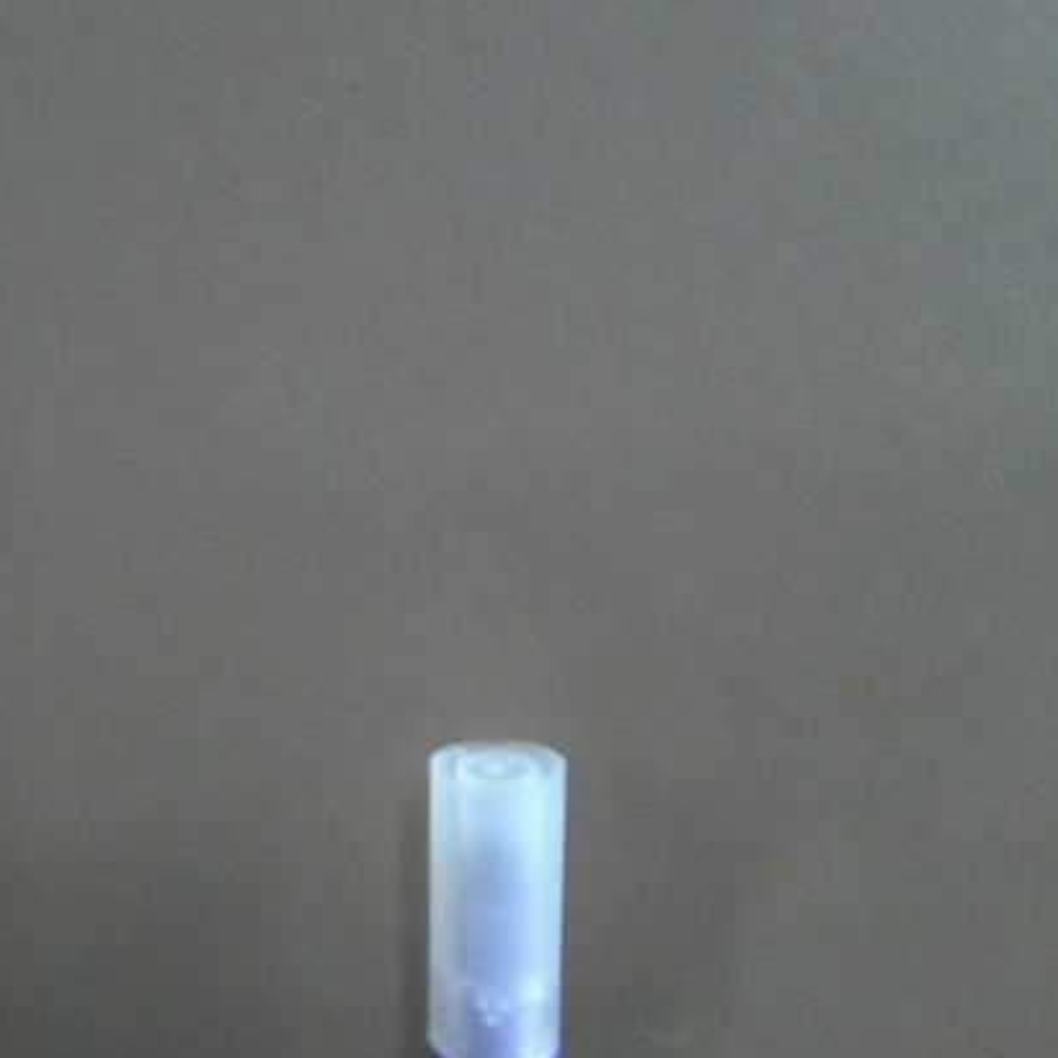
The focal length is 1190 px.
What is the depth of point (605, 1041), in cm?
15.9
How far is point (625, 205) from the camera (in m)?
0.144
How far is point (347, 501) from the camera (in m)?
0.150
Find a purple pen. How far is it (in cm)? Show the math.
Pixel: (496, 790)
Opposite edges: (429, 947), (558, 947)
Size in the image = 558 - 429 = 129 px
Actual size: about 1.5 cm
Distance from the camera = focal length * actual size / size in the image = 1190 * 1.5 / 129 = 13.8 cm
